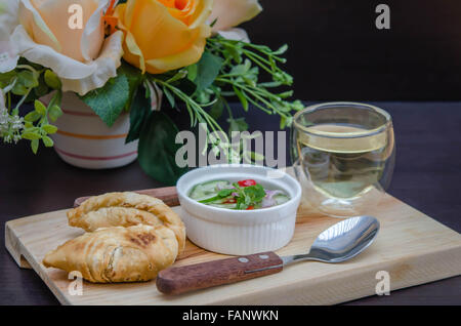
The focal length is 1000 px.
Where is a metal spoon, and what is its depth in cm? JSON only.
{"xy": [269, 261], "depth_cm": 68.9}
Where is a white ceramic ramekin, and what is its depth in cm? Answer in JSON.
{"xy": [239, 221], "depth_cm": 71.7}
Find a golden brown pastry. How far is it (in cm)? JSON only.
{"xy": [117, 253], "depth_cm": 67.3}
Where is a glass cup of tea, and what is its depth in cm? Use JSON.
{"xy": [343, 156], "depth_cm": 77.8}
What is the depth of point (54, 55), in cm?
75.5
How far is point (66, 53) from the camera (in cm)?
77.8
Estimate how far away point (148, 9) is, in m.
0.781
